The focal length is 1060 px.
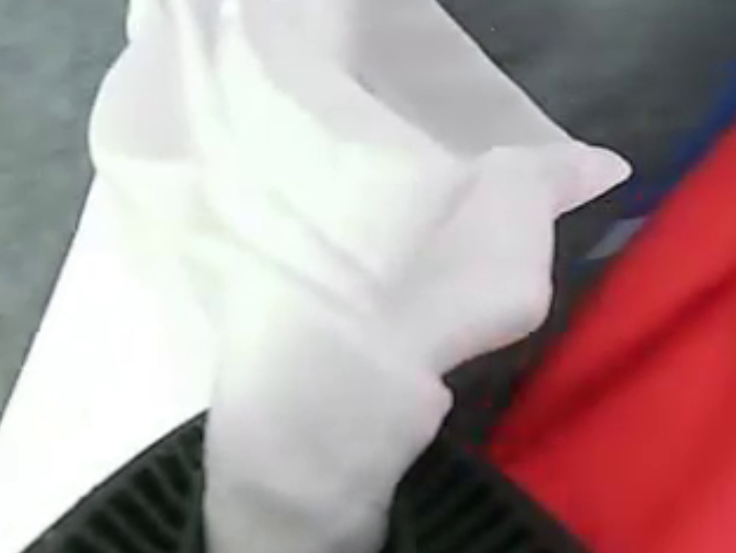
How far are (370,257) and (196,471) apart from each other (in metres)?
0.03

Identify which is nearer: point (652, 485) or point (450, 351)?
point (450, 351)

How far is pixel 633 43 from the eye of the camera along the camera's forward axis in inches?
8.45

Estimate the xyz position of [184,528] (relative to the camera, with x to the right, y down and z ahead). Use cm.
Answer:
(-1.8, 2.5, 10.8)

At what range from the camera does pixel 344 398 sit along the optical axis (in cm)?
11.7

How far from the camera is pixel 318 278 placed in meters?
0.12

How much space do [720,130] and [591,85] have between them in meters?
0.03

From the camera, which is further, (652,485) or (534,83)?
(534,83)

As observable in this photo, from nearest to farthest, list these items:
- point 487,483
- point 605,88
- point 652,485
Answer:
1. point 487,483
2. point 652,485
3. point 605,88

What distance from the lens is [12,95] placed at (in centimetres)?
24.5

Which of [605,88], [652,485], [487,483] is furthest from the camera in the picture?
[605,88]

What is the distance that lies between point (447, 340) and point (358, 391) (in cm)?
1.3

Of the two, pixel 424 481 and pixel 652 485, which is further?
pixel 652 485

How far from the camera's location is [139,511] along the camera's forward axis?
0.357 ft

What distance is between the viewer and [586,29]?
216mm

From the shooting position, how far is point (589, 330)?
18.8 cm

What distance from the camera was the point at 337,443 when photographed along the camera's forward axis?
0.384 ft

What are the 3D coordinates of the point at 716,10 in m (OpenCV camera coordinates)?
(0.068, -0.052, 0.211)

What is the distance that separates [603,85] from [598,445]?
76 mm

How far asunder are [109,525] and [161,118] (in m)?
0.05

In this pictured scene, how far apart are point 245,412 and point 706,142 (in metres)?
0.12

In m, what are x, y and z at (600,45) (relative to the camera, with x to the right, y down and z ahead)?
(0.047, -0.046, 0.216)

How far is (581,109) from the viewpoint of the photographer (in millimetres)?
217
